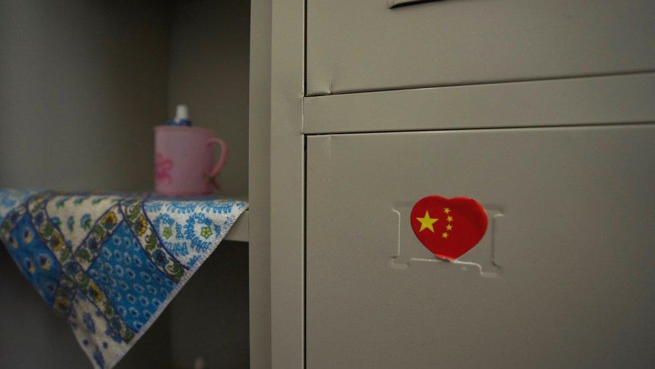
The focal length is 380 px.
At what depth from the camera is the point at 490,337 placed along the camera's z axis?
36 cm

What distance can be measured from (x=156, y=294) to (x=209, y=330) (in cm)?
45

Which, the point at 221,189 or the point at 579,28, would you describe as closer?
the point at 579,28

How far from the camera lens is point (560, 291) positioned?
13.4 inches

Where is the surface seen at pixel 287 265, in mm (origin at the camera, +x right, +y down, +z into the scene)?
(-46, 93, 431)

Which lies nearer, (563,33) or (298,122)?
(563,33)

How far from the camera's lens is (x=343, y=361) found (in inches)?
16.2

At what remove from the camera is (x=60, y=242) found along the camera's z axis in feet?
1.85

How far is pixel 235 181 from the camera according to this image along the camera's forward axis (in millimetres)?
870

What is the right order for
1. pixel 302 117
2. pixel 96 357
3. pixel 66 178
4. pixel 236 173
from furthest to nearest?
1. pixel 236 173
2. pixel 66 178
3. pixel 96 357
4. pixel 302 117

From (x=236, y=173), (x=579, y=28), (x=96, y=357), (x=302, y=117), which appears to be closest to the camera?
(x=579, y=28)

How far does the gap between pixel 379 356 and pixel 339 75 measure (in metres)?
0.30

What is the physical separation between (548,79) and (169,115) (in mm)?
860

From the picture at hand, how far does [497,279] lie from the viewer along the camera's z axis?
36 centimetres

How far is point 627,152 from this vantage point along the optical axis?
32cm

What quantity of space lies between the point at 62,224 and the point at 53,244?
40 millimetres

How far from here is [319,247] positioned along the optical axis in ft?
1.38

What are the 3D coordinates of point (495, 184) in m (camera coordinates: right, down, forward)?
(0.16, 0.00, 0.35)

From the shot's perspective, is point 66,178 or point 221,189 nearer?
point 66,178

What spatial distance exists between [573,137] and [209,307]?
2.78 ft

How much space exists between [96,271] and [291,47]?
16.8 inches

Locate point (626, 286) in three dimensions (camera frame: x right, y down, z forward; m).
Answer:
(0.26, 0.09, 0.32)

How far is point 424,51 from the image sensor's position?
0.38 metres
